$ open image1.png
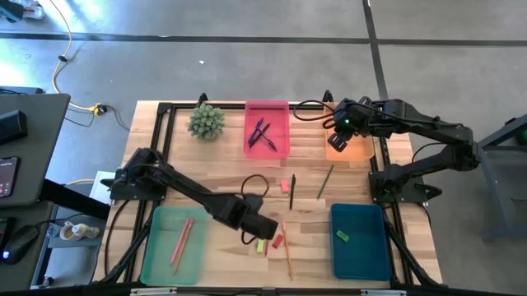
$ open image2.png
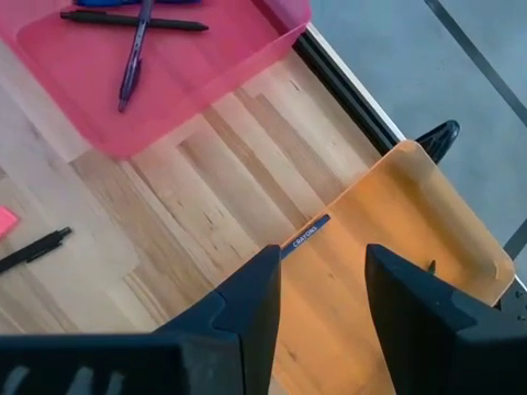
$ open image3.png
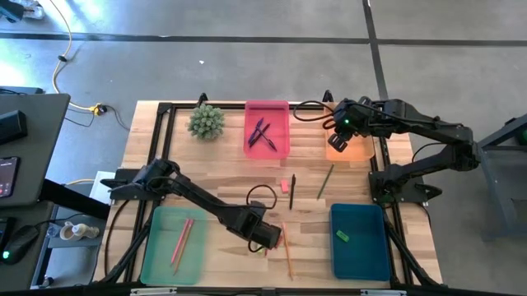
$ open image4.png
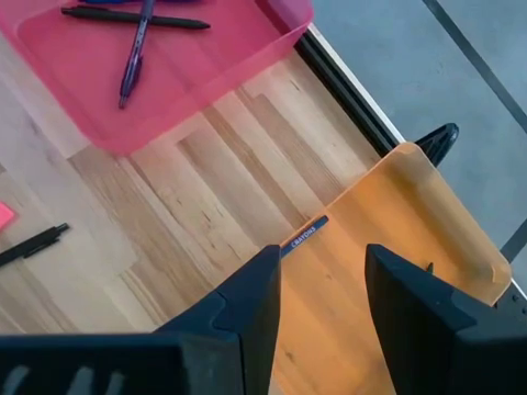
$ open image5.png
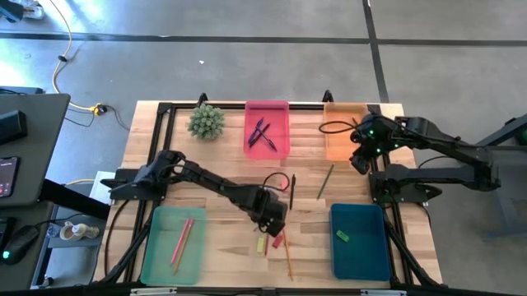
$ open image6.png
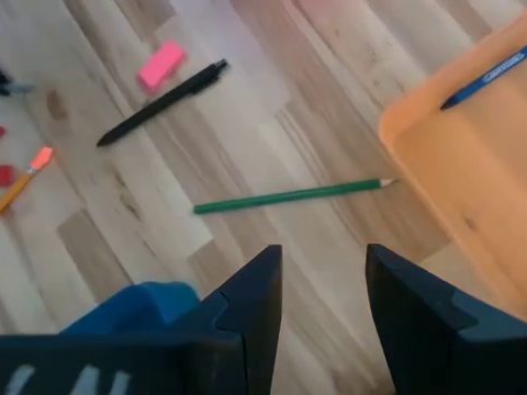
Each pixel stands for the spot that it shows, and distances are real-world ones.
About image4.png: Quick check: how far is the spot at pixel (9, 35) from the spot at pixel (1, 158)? I'd say 0.12 m.
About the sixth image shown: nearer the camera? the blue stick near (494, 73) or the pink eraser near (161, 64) The blue stick is nearer the lens.
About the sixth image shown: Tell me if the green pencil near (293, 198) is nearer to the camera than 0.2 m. No
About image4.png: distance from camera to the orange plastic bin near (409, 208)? The camera is 0.42 m from the orange plastic bin near (409, 208).
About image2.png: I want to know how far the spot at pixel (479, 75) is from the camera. About 1.59 m from the camera.
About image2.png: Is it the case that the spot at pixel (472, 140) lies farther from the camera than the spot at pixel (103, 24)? Yes
